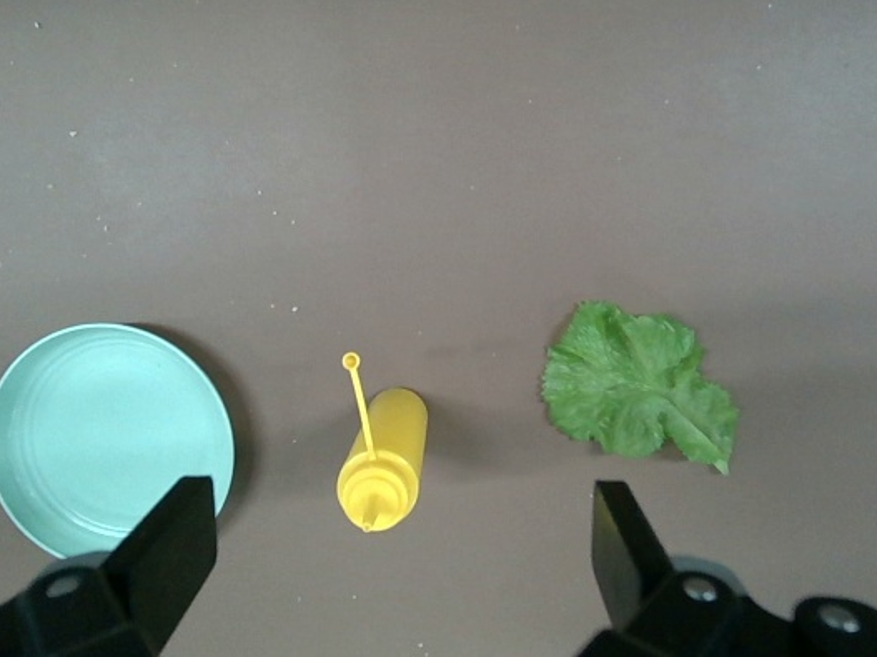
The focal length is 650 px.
Width-wise, the lettuce comes in at 6 inches.
The actual distance between the mint-green plate seen at 104,414 and the yellow squeeze bottle seen at 380,473 is close to 11 inches.
